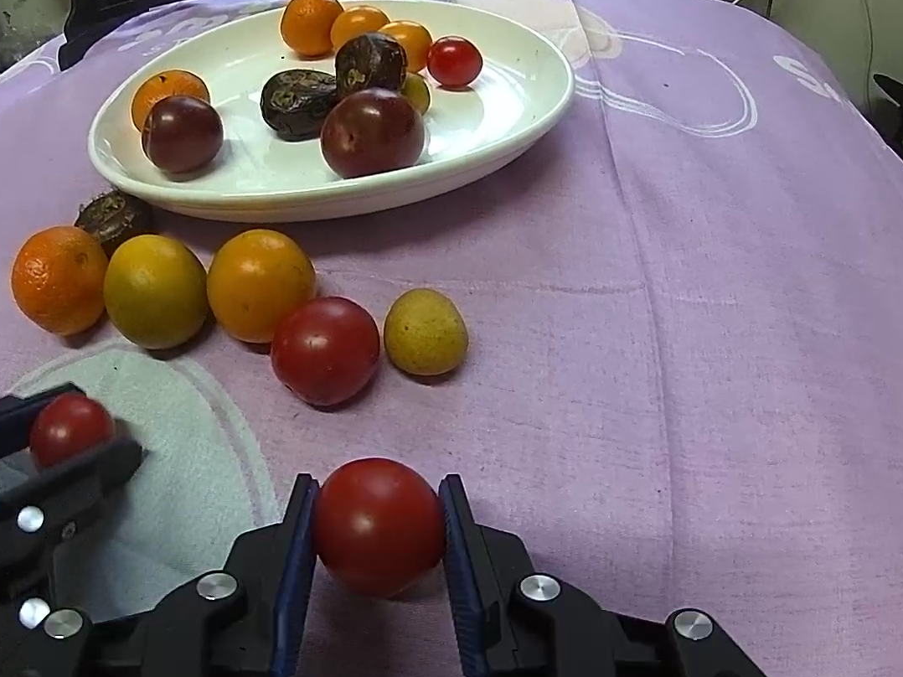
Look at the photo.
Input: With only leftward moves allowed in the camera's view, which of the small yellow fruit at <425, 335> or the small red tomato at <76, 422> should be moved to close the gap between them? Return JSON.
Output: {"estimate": "the small yellow fruit"}
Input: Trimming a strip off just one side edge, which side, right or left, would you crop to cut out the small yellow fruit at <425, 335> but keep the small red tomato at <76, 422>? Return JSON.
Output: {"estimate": "right"}
